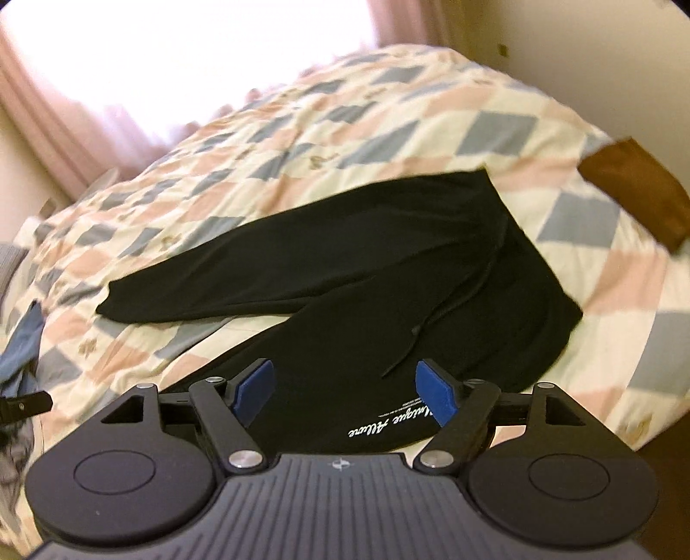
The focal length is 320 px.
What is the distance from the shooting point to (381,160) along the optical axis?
0.64 meters

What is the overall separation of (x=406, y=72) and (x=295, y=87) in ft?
1.39

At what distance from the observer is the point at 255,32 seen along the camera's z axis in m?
1.28

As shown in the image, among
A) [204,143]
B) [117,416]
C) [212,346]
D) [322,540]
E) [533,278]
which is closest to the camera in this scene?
[322,540]

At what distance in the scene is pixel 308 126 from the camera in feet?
2.72

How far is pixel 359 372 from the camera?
1.267ft

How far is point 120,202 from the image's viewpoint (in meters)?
1.00

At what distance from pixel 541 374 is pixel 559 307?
3.66 inches

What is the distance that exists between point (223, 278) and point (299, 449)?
35.9cm

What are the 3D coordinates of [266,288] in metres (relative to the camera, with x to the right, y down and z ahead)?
(-0.130, -0.009, 0.533)

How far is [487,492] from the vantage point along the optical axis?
0.05m

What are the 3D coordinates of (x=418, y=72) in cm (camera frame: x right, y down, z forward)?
(24.8, -73.6, 86.8)

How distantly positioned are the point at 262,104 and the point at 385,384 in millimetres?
1094

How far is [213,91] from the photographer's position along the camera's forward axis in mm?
1476

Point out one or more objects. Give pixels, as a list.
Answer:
- folded brown garment (638, 194)

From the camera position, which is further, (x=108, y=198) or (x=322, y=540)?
(x=108, y=198)

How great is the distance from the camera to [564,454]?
0.167ft

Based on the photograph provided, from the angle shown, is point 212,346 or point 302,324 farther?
point 212,346
